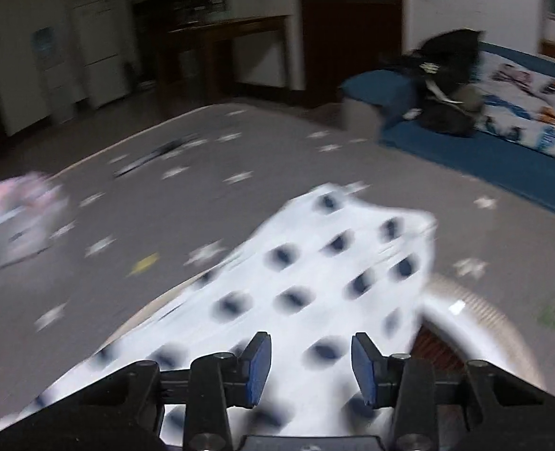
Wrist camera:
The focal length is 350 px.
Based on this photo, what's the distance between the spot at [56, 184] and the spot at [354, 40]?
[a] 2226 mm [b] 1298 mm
[a]
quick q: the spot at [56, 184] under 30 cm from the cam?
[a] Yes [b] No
[b]
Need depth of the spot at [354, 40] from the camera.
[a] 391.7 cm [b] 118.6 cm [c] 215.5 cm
[c]
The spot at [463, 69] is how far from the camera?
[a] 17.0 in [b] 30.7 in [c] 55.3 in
[c]
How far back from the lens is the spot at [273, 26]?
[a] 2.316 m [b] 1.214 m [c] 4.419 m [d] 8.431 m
[a]
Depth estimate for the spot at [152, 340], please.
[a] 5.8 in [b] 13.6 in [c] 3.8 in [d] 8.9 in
[d]
